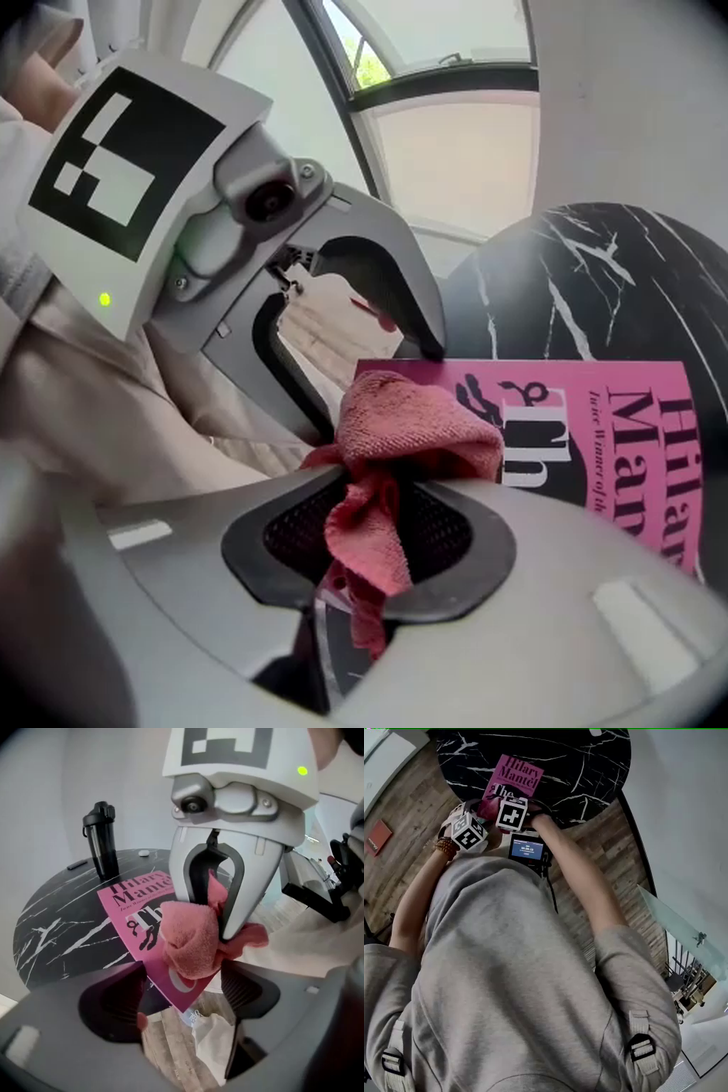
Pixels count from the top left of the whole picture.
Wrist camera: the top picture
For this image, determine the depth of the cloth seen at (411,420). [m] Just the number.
0.093
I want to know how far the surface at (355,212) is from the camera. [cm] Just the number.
8.8
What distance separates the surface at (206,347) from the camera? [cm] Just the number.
8.9
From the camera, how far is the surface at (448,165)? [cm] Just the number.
77.8
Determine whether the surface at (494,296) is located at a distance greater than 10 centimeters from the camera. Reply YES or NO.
YES.
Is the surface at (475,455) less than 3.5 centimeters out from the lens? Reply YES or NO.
NO.
